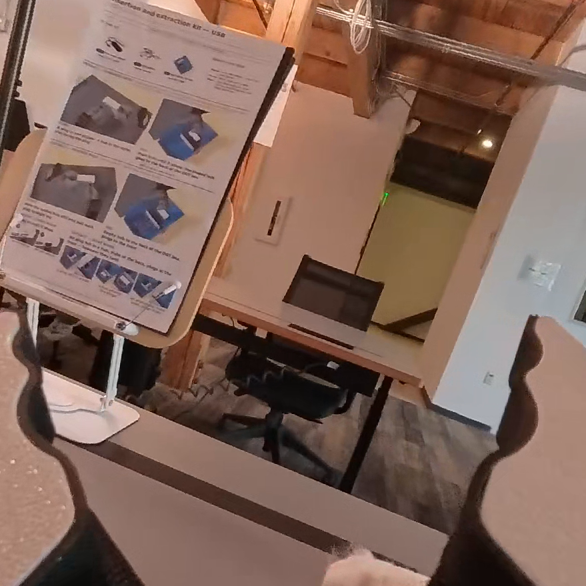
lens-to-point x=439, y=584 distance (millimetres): 86
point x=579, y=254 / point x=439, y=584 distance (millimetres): 5079
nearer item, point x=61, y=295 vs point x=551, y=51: point x=61, y=295
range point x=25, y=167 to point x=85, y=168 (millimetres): 91
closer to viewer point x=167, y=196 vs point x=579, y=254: point x=167, y=196
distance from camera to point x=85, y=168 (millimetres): 756
